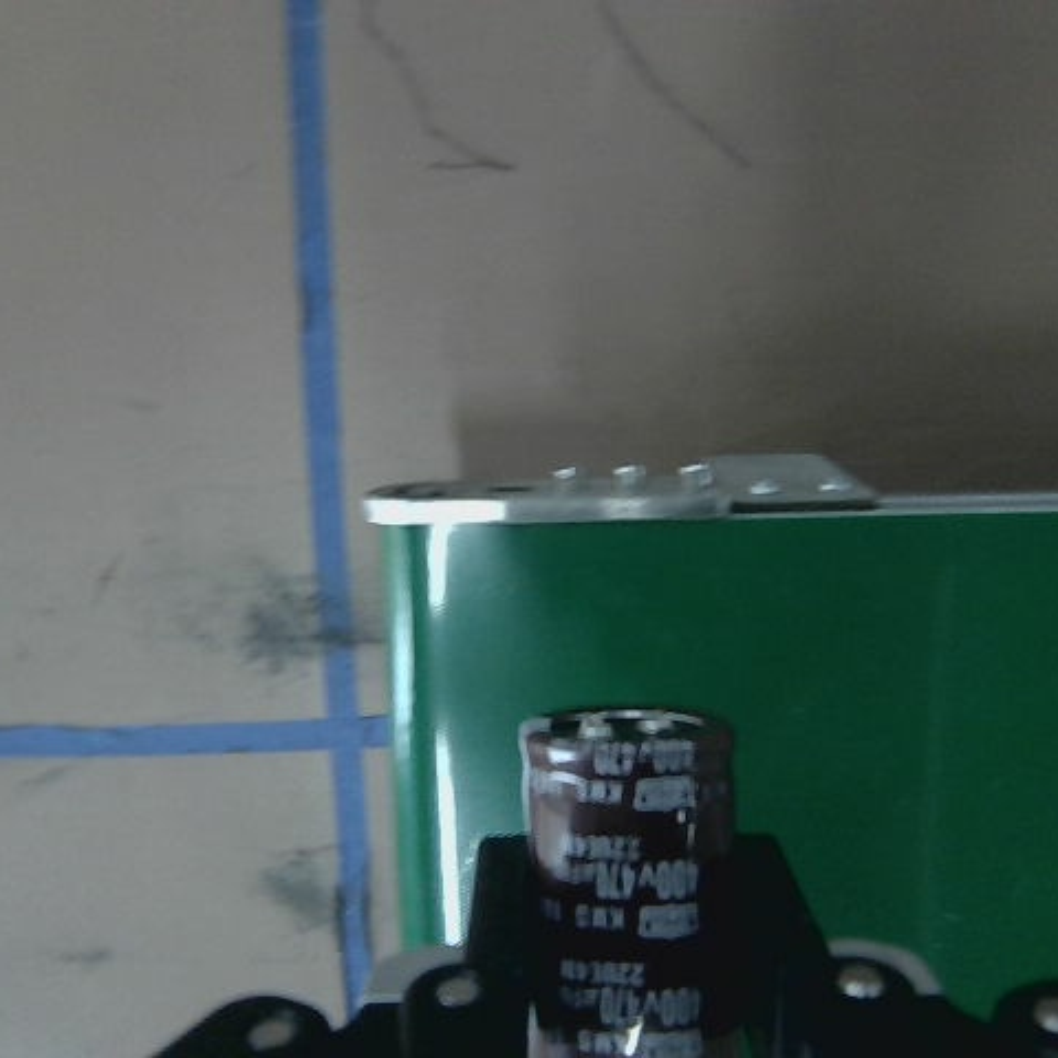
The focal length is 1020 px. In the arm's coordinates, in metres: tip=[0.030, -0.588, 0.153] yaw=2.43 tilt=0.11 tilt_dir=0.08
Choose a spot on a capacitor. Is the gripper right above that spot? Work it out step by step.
Capacitor: pixel (631, 805)
Going straight down, the gripper lands at: (625, 706)
Error right in the picture: about 0.000 m
Error up in the picture: about 0.035 m, ignoring height (the point only appears below the landing spot because of the viewpoint)
Picture right, in the arm's axes = (cos(yaw), sin(yaw)) = (cos(2.43), sin(2.43)) = (-0.757, 0.653)
Picture up, in the arm's axes = (-sin(yaw), cos(yaw)) = (-0.653, -0.757)
Move = error right * picture right + error up * picture up = 0.000 * (-0.757, 0.653) + 0.035 * (-0.653, -0.757) = (-0.023, -0.026) m
Target = tip + move = (0.030, -0.588) + (-0.023, -0.026) = (0.007, -0.614) m
Distance to move = sqrt((-0.023)^2 + (-0.026)^2) = 0.035 m
Lined up (within 0.02 m)? 0.035 >= 0.02, so no
